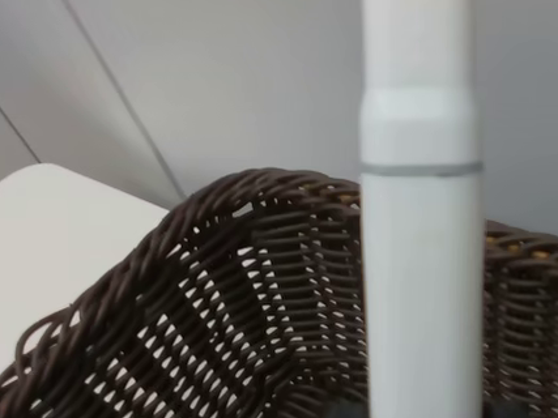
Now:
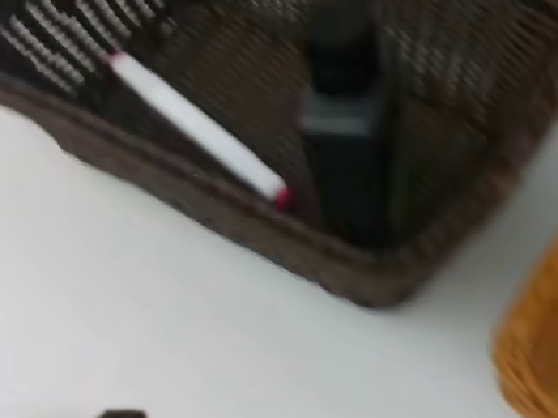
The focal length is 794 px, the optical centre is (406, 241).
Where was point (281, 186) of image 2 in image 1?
out of view
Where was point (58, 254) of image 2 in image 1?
out of view
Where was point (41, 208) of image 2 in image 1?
out of view
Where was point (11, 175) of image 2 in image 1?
out of view
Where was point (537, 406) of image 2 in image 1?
out of view
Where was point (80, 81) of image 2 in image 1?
out of view
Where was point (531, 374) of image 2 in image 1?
out of view
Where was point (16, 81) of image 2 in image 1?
out of view
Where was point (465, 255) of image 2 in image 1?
out of view
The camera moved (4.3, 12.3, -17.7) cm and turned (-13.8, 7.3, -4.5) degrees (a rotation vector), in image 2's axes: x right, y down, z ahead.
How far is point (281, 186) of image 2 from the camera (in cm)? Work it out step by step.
Match in image 1: out of view, so can't triangulate
Depth by eye ≈ 44.3 cm
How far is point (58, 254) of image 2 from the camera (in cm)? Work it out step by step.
Match in image 1: out of view, so can't triangulate
Depth by eye ≈ 44.5 cm
